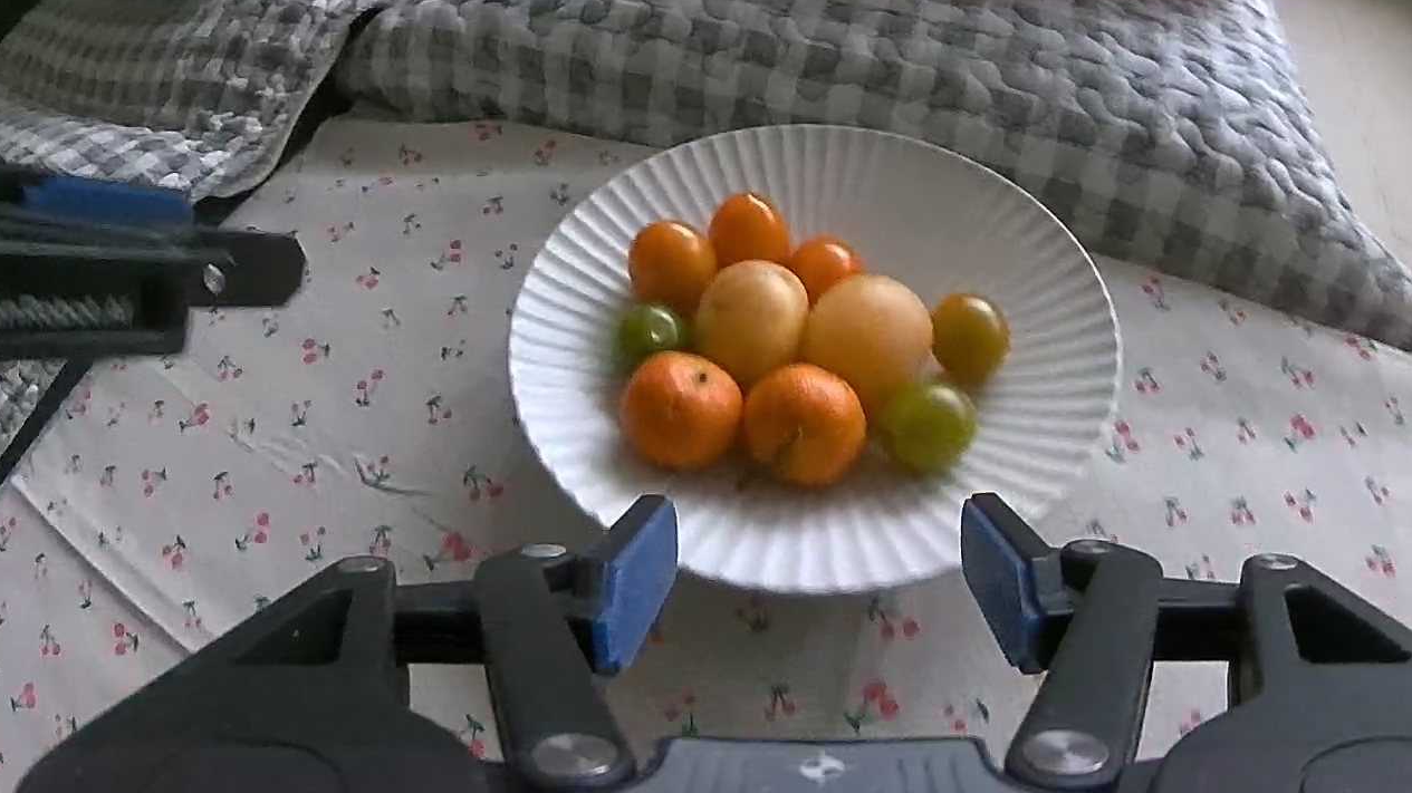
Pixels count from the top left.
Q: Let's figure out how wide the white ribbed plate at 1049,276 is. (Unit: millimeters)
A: Approximately 209 millimeters.
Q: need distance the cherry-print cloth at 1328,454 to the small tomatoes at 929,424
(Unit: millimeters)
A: It comes to 193 millimeters.
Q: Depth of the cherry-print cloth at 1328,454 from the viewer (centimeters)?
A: I'd estimate 30.5 centimeters.
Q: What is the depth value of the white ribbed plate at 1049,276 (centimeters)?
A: Depth: 30.9 centimeters.
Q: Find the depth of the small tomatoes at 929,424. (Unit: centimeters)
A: Maybe 25.5 centimeters.
